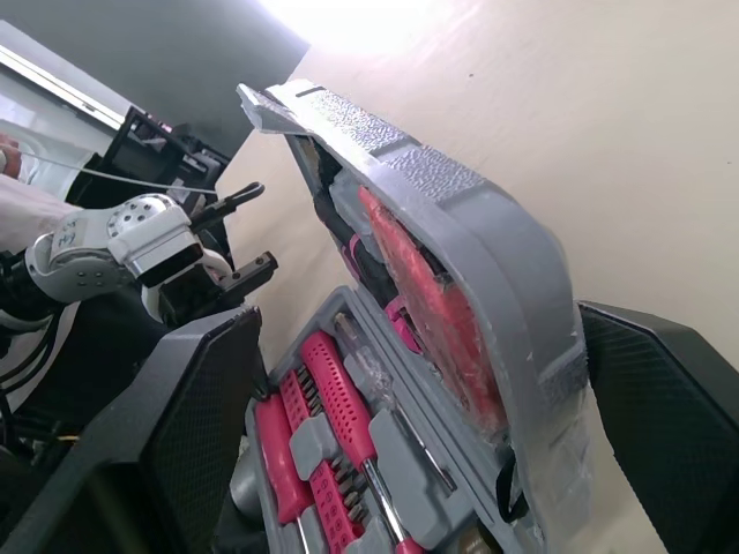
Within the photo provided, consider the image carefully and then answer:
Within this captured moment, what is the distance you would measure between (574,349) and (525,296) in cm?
1.6

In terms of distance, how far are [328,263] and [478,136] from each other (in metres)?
0.147

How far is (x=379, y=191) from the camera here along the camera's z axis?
8.1 cm

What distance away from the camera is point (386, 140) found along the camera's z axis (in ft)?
0.330

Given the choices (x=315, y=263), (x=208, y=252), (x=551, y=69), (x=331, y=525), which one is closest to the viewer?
(x=331, y=525)

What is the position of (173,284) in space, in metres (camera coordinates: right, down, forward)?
(-0.131, 0.006, 0.297)

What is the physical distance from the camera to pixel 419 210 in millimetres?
73

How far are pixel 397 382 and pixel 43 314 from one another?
1.111ft

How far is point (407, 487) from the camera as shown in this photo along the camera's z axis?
19.4cm

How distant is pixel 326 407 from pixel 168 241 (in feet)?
0.456

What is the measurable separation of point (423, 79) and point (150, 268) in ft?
0.859

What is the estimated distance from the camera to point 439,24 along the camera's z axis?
0.404 metres

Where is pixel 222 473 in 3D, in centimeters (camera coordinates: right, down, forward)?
(-2.5, 3.3, 7.6)

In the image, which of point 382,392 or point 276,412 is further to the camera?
point 276,412

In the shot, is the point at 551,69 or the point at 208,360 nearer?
the point at 208,360

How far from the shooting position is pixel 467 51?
34.7 cm

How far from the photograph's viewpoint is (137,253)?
10.73 inches

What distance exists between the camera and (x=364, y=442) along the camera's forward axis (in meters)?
0.222

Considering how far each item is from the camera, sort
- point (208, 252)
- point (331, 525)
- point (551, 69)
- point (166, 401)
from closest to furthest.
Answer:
point (166, 401) → point (331, 525) → point (551, 69) → point (208, 252)

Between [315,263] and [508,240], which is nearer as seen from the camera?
[508,240]

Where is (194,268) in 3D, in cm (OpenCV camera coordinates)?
(-11.8, -0.5, 30.0)

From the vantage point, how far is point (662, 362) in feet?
0.222
